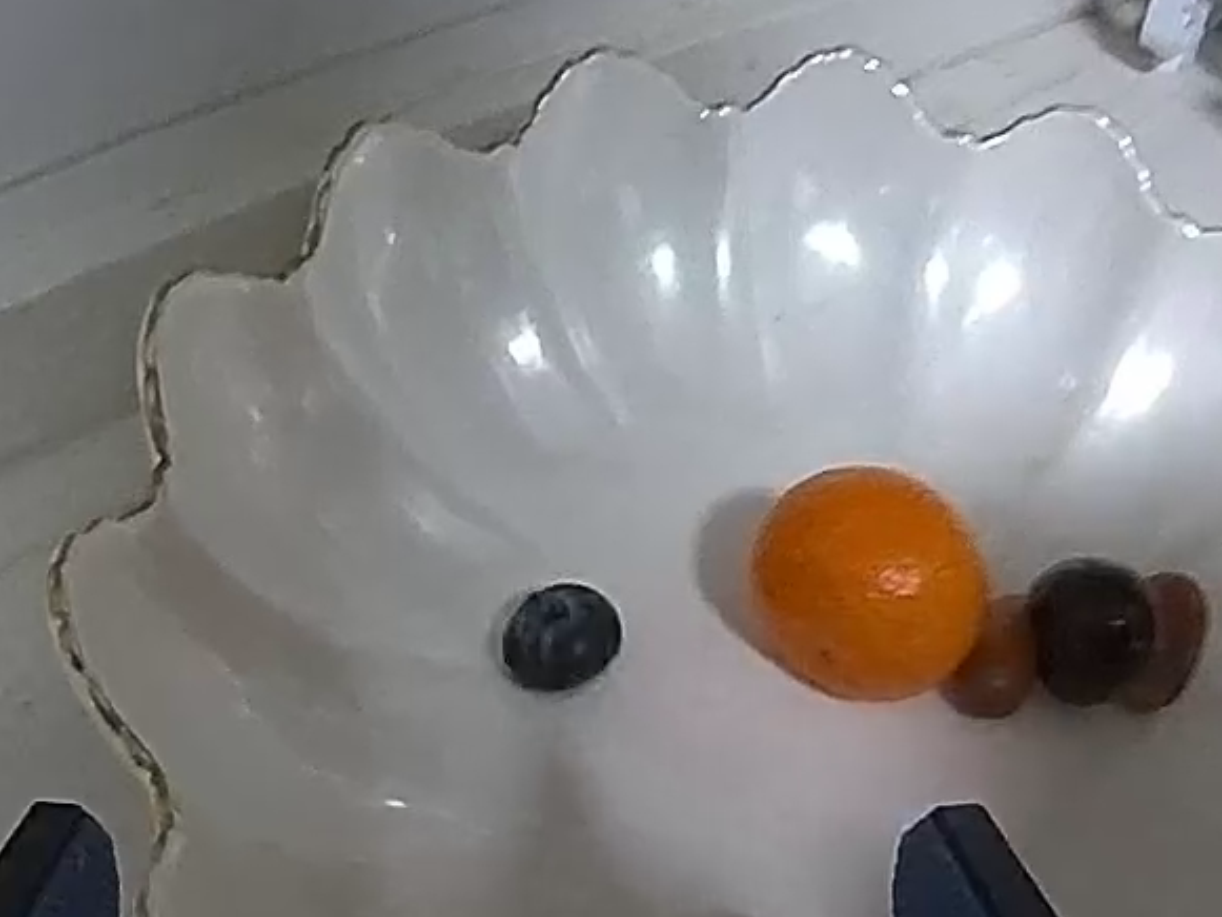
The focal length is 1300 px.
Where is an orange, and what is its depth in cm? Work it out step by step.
Location: (863, 560)
Edges: (869, 465), (869, 699)
Size in pixels = 699 - 465 = 234 px
True size ≈ 4.4 cm
Distance = focal length × true size / size in pixels = 1300 × 4.4 / 234 = 24.4 cm
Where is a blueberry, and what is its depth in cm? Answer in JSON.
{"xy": [560, 636], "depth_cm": 24.0}
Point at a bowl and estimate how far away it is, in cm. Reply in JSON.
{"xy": [432, 892], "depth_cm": 20.9}
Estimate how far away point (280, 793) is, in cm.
20.0
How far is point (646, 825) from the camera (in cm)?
22.9
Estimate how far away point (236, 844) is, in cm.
17.7
